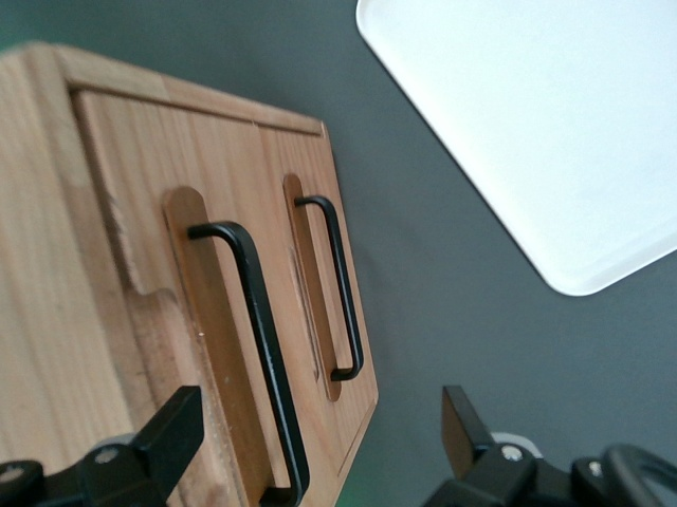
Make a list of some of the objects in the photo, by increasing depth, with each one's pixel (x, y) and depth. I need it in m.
1. wooden cabinet: [109, 305], 0.167 m
2. white tray: [562, 114], 0.381 m

